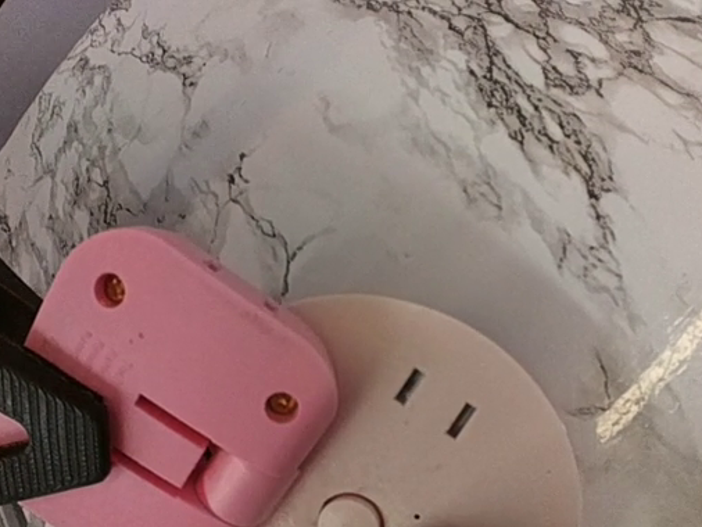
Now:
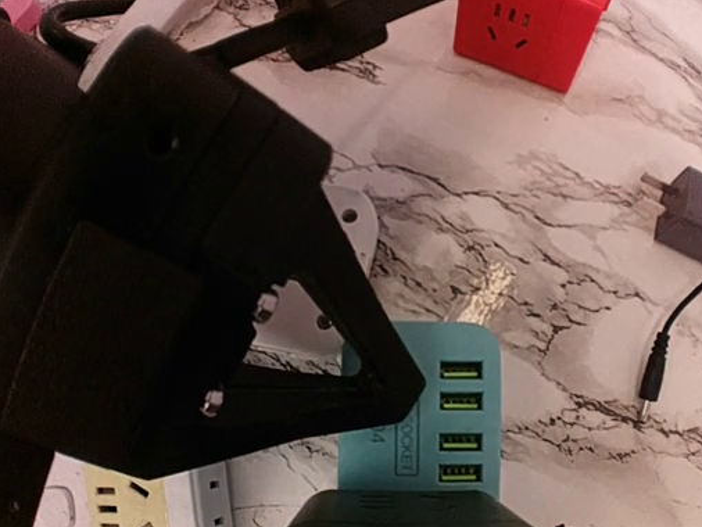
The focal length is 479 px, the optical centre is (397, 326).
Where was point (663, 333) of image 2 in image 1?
out of view
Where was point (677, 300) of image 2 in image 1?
out of view
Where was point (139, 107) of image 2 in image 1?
moved
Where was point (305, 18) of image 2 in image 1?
moved
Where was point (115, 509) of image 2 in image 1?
out of view
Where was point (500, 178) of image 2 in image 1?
out of view
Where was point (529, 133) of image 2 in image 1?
out of view
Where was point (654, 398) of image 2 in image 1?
out of view
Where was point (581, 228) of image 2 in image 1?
out of view
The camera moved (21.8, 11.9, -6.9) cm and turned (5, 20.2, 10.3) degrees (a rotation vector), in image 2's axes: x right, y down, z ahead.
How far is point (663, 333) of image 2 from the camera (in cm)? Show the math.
Match in image 1: out of view, so can't triangulate
Estimated depth ≈ 16.4 cm
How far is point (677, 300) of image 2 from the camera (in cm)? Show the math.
Match in image 1: out of view, so can't triangulate
Estimated depth ≈ 17.9 cm
